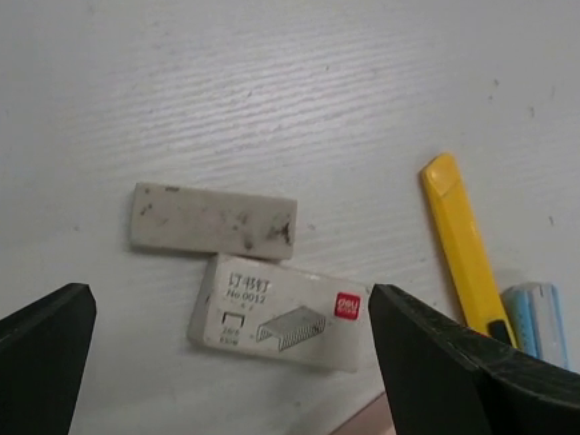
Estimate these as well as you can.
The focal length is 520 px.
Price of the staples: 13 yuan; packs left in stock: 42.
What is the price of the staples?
13 yuan
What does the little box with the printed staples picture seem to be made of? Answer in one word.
Cardboard
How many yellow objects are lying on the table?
There is one yellow object on the table.
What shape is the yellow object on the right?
It is long and narrow, like a thin bar.
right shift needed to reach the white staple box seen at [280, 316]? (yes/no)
Yes
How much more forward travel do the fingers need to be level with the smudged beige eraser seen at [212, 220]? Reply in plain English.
31 millimetres in the pointing direction.
